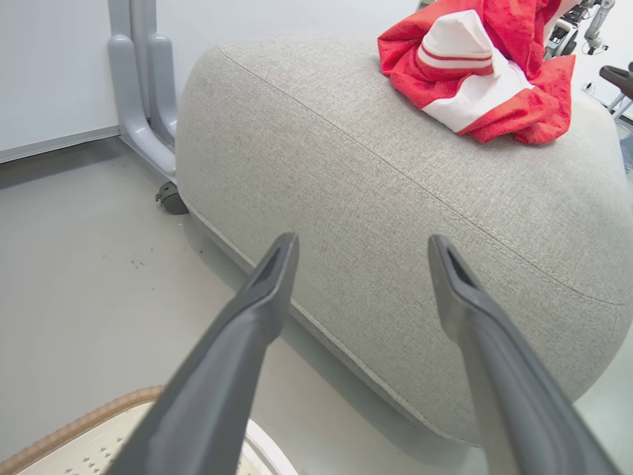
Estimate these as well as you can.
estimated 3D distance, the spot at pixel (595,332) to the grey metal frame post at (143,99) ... 75.6cm
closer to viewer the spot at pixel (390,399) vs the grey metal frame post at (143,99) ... the spot at pixel (390,399)
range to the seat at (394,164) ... 28.1cm
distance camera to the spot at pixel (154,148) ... 62.2cm
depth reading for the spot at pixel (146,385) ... 42.4cm
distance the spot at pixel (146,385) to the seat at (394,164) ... 39.9cm
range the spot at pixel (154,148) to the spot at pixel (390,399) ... 57.6cm
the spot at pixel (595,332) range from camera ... 22.9cm
